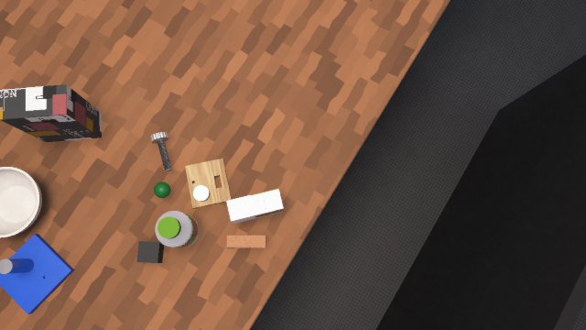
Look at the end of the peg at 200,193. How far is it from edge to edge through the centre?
approximately 0.9 in
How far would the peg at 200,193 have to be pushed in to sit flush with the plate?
approximately 0.7 in
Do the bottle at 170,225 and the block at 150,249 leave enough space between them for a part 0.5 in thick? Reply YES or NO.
NO
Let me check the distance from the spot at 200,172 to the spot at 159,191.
approximately 2.8 in
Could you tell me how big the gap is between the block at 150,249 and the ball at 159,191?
approximately 2.7 in
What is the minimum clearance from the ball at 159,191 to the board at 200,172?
approximately 1.1 in
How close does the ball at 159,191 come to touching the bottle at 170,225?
approximately 1.3 in
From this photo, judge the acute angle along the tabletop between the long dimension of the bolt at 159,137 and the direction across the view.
approximately 73 deg
